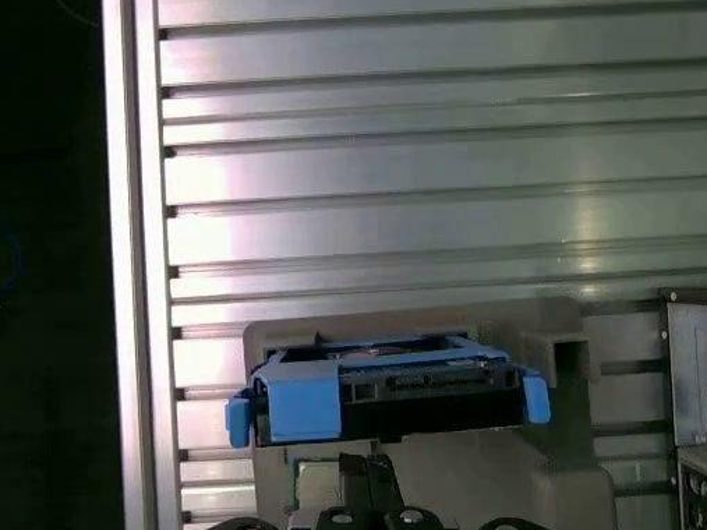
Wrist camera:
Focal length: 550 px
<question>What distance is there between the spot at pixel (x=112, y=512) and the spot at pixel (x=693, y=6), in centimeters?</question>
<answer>124.1</answer>
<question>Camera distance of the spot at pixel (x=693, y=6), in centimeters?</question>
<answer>37.3</answer>
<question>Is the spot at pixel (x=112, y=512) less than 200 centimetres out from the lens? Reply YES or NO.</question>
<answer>YES</answer>
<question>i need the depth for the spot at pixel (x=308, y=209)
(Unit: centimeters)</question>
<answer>36.0</answer>
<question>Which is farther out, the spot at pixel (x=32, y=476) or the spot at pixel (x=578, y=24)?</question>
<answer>spot at pixel (x=32, y=476)</answer>
